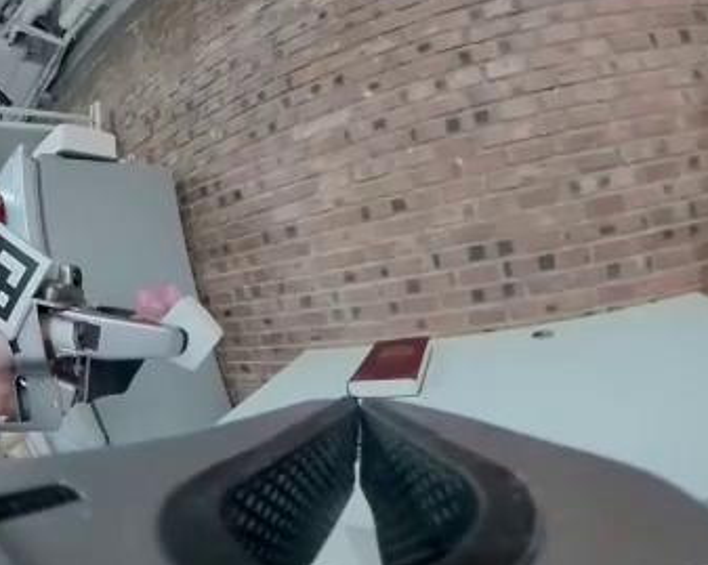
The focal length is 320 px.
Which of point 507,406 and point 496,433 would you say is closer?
point 496,433

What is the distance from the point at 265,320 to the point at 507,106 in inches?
40.36

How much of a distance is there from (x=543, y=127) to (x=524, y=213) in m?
0.232

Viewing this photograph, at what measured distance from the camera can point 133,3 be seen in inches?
42.40

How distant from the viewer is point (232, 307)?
3.853ft

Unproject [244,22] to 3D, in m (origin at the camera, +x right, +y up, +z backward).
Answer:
(-0.409, 0.930, -0.890)

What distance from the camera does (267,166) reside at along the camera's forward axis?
0.982m

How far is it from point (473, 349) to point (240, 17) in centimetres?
135.4

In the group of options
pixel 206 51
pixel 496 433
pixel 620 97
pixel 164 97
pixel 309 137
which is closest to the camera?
pixel 496 433

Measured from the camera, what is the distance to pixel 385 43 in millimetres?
755

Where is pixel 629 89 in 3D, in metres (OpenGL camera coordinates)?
(0.716, 0.480, -0.562)

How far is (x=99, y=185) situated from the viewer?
0.793m

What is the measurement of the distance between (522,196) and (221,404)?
50.15 inches

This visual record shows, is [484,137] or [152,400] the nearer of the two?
[484,137]

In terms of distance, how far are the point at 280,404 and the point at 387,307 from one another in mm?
406

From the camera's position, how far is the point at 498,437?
0.272 ft

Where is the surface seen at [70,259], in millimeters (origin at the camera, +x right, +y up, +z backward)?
(-784, 41, -712)

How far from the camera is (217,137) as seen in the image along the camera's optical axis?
1.032 m

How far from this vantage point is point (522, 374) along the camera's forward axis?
1.986 feet

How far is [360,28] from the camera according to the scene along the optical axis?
767 mm

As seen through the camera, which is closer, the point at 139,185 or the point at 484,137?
the point at 484,137

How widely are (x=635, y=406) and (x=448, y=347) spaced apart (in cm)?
48.4

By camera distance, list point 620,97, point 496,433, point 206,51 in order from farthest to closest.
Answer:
point 206,51
point 620,97
point 496,433
